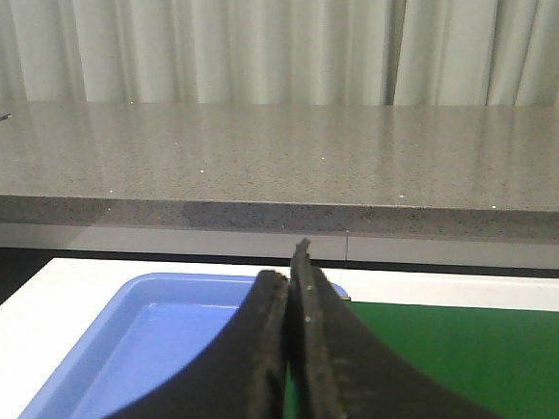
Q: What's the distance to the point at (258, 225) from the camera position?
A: around 62.9cm
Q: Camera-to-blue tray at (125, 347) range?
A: around 50.5cm
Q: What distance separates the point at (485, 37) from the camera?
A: around 102.3cm
